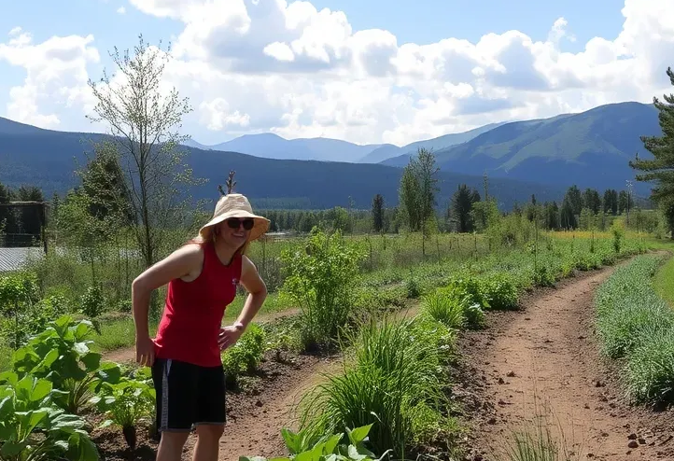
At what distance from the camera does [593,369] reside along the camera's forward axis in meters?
9.24

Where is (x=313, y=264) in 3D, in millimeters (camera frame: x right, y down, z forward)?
(-318, 475, 10160)

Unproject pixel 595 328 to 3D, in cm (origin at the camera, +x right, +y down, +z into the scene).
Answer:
(443, 168, 1217)

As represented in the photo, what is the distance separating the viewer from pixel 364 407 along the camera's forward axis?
15.9 feet

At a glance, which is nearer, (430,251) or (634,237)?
(430,251)

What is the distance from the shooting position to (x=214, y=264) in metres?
3.88

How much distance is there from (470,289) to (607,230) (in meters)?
59.0

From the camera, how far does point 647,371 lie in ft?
23.2

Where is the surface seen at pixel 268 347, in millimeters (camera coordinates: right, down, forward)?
(-876, 1520, 9528)

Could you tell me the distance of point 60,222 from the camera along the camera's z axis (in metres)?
19.6

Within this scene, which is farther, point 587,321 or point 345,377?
point 587,321

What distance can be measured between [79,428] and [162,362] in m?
1.32

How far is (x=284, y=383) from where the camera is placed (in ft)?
27.7

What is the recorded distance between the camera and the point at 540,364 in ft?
31.7

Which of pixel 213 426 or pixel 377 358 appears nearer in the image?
pixel 213 426

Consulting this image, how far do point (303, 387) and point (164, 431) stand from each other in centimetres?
425

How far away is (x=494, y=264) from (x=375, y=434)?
61.8 feet

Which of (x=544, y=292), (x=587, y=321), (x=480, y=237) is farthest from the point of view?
(x=480, y=237)

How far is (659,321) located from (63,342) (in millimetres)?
6958

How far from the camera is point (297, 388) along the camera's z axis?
319 inches

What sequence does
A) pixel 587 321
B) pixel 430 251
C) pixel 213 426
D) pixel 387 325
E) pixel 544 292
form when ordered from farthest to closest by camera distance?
1. pixel 430 251
2. pixel 544 292
3. pixel 587 321
4. pixel 387 325
5. pixel 213 426

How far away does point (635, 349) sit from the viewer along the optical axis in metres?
8.37

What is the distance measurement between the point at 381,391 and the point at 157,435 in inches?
92.4
